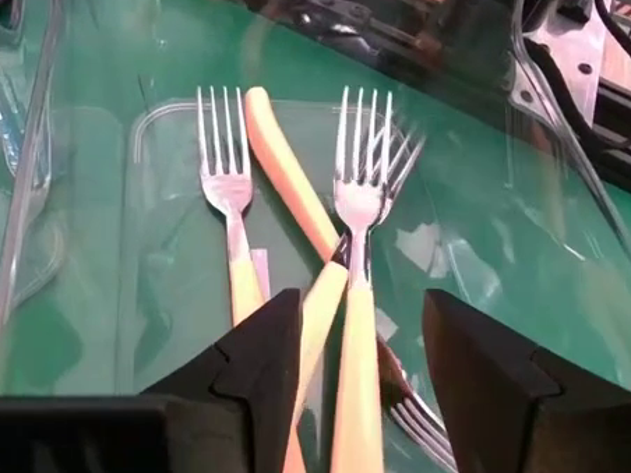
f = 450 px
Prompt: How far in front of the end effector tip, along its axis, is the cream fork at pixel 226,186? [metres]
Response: 0.113m.

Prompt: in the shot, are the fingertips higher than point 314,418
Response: Yes.

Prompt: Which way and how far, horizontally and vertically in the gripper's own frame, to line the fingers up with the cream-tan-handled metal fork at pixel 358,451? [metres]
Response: Right: 0.002m and down: 0.057m.

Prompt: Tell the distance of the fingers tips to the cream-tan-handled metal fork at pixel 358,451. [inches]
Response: 2.3in.

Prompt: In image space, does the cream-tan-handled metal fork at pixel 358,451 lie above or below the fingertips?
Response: Below.

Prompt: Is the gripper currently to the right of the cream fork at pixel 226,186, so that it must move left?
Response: Yes.

